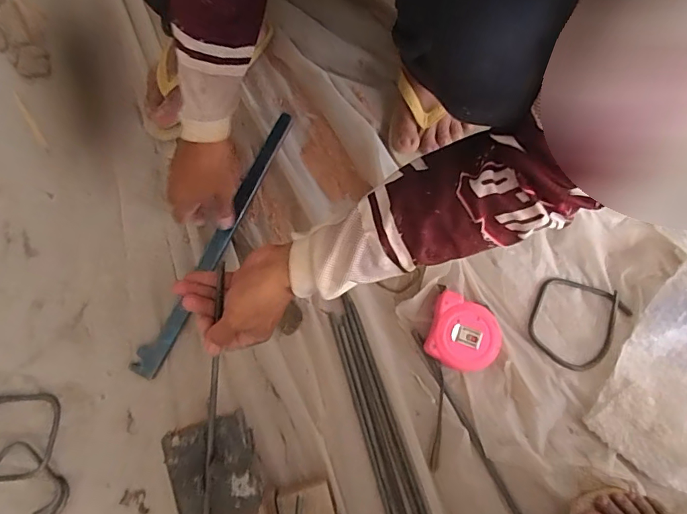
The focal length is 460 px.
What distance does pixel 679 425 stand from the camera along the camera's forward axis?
57.3 centimetres

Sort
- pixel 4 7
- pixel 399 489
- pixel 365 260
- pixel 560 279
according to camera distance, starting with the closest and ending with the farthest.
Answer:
pixel 365 260 → pixel 399 489 → pixel 560 279 → pixel 4 7

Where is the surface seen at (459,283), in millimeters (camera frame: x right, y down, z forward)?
(150, 34, 599)

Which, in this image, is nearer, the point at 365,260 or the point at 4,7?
the point at 365,260

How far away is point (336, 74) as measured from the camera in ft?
2.177

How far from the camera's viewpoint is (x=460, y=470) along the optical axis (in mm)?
556

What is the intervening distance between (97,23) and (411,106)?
0.494m

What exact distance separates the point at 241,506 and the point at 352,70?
57.5cm

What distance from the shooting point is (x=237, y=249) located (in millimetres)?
605

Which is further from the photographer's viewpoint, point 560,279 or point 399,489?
point 560,279

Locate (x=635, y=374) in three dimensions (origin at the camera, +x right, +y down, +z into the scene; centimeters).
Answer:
(36.3, 14.6, 57.7)

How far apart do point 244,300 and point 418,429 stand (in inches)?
11.60

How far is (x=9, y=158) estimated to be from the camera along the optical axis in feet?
2.103

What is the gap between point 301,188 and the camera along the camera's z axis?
2.093 feet

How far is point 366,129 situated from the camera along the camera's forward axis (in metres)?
0.637

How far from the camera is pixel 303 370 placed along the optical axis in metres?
0.581

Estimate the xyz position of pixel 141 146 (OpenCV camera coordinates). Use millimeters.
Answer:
(-288, -158, 649)

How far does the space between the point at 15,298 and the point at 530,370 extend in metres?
0.665

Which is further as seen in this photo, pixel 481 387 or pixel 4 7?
pixel 4 7

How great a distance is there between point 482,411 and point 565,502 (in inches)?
5.46

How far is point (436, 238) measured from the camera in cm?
38.3

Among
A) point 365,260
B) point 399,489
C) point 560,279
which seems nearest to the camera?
point 365,260

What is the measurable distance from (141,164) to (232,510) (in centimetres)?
46.0
